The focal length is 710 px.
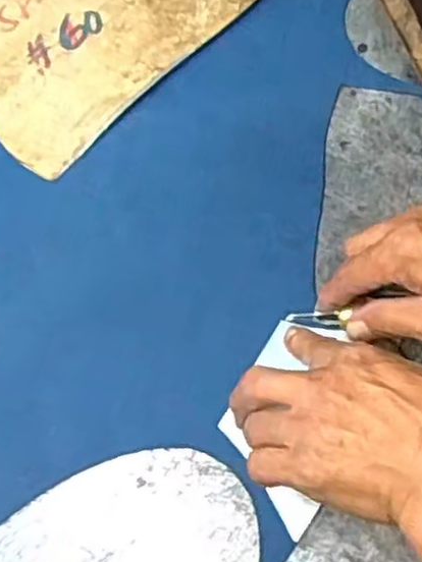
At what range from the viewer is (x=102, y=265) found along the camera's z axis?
0.462 m

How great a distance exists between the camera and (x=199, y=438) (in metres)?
0.423

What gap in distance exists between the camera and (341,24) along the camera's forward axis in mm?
503

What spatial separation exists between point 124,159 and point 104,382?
150 millimetres

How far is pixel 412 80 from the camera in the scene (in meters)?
0.475

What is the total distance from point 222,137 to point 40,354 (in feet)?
0.600

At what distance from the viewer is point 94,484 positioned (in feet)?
1.395

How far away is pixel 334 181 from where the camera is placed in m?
0.467

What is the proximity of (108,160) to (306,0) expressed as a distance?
7.39 inches

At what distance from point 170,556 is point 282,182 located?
0.771ft

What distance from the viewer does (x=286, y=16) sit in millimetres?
506

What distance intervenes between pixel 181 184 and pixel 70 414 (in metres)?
0.161

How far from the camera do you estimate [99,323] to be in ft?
1.476

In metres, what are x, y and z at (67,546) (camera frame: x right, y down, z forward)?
(-0.078, 0.146, 0.415)

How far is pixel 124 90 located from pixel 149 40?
0.145 feet

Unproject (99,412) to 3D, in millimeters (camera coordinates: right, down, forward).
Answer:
(-64, 77, 434)

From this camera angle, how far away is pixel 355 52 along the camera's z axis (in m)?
0.493

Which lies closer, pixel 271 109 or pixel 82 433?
pixel 82 433

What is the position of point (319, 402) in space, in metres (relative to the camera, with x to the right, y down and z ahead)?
(0.052, 0.057, 0.338)
